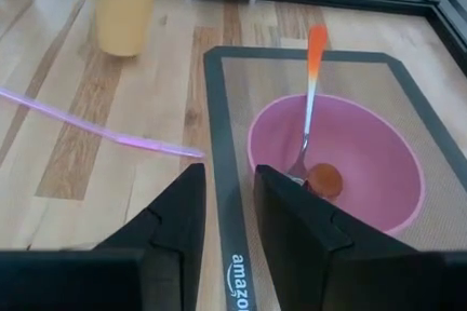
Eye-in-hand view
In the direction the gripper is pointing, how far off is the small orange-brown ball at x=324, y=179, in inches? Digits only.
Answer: 8.2
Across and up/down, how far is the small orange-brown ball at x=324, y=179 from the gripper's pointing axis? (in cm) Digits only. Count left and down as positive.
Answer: (-11.5, 12.3)
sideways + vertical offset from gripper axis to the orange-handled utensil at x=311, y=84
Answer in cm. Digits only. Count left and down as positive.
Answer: (-10.1, 3.3)
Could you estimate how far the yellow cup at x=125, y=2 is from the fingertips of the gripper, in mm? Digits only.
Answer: 341
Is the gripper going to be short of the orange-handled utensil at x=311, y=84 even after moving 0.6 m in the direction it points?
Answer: no
